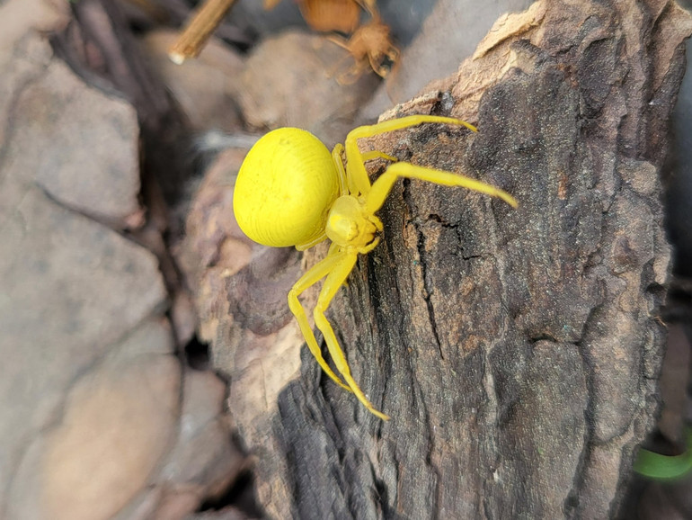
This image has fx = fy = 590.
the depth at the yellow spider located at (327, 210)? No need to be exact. Roughly 0.04 meters.
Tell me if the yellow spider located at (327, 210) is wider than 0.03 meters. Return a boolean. False
